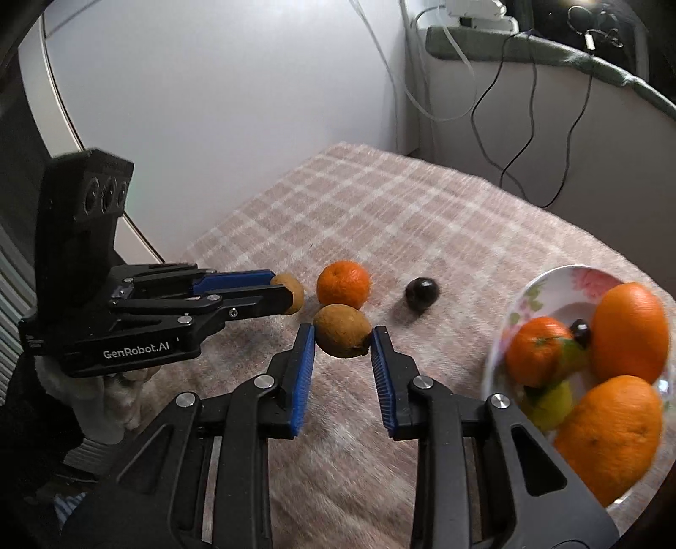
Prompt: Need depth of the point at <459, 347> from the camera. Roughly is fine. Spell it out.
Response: One hundred fifty-seven millimetres

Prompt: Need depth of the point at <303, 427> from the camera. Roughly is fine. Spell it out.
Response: One hundred forty-one millimetres

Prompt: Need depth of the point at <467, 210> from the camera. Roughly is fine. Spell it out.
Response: Two hundred thirty-eight millimetres

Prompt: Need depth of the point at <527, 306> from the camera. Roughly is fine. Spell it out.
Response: One hundred thirty-one millimetres

